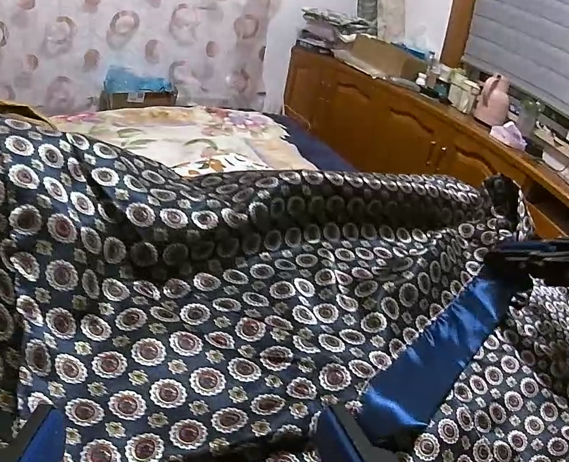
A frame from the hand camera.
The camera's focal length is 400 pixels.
Q: What is the depth value of the floral-covered bed at pixel 201,139? In meters, please. A rough figure will do. Format: JSON
A: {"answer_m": 1.1}
Q: Give an estimate of the distance between the point at 81,348 and the point at 364,148. In meters, please. A rough figure will do. Format: JSON
A: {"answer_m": 1.8}
